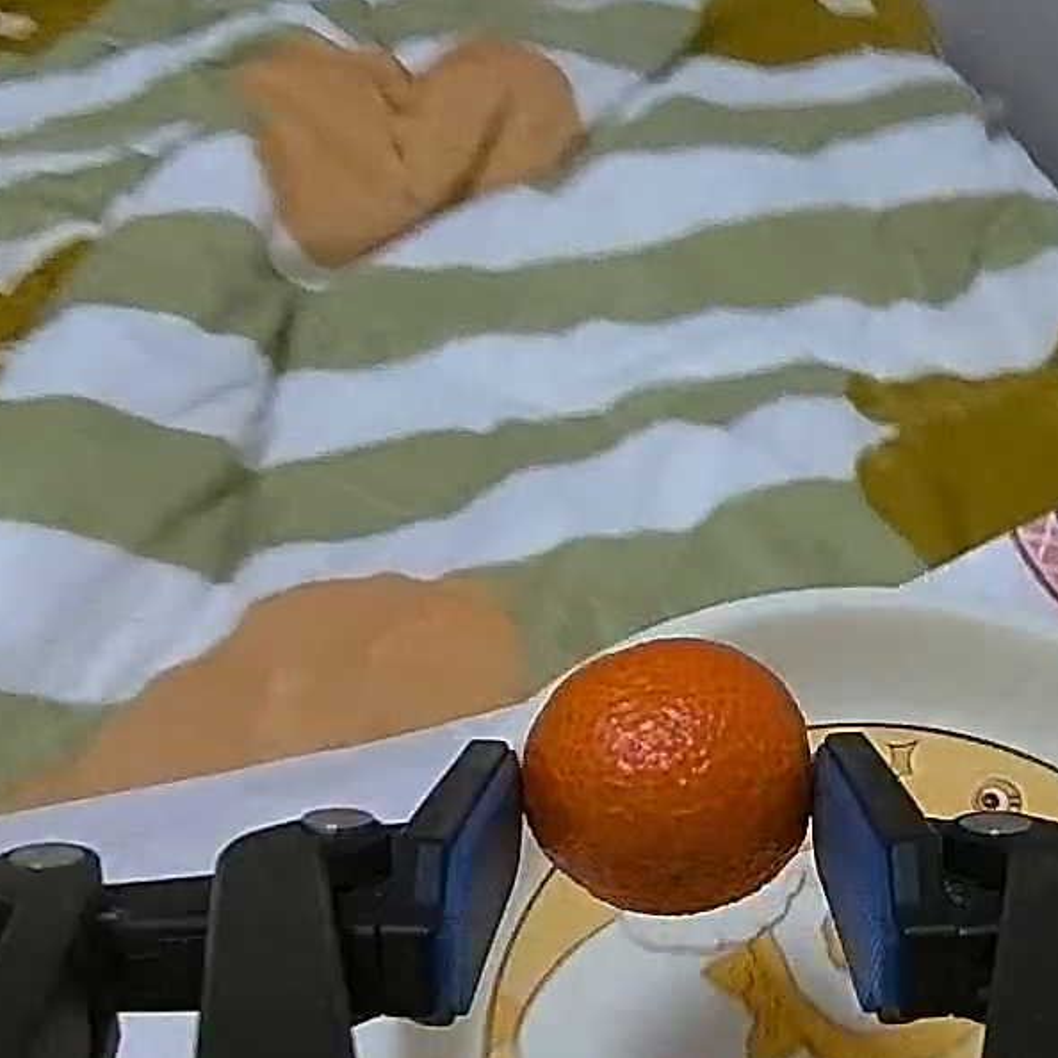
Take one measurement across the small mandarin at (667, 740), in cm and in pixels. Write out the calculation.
Physical span ≈ 3.1 cm
Opposite edges: (667, 640), (667, 914)
Apparent span = 914 − 640 = 274 px
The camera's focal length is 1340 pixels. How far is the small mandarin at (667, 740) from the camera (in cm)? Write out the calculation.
Distance = focal length × physical span ÷ apparent span = 1340 × 3.1 ÷ 274 = 15.2 cm
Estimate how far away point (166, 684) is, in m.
0.500
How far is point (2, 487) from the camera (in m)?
0.521
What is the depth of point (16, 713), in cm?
48.6
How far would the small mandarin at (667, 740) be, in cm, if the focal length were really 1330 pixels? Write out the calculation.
Distance = focal length × physical span ÷ apparent span = 1330 × 3.1 ÷ 274 = 15.0 cm
